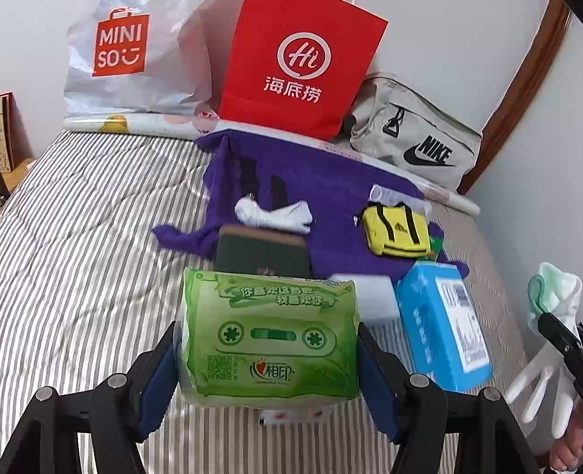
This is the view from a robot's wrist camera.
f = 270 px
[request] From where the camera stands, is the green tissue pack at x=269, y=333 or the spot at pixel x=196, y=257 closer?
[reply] the green tissue pack at x=269, y=333
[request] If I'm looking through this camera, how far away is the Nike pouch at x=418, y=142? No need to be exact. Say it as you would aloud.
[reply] four hundred seventy-seven millimetres
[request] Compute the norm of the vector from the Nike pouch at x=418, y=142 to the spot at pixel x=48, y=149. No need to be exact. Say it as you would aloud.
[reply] six hundred fifty-three millimetres
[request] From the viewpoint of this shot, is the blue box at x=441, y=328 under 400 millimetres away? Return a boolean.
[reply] true
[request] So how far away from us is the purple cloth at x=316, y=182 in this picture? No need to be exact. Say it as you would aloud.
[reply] four hundred eight millimetres
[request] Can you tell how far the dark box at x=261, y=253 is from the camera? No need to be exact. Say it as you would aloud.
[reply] two hundred sixteen millimetres
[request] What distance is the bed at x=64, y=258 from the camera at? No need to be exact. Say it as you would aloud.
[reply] two hundred six millimetres
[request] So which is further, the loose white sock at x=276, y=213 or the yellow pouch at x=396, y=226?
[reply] the yellow pouch
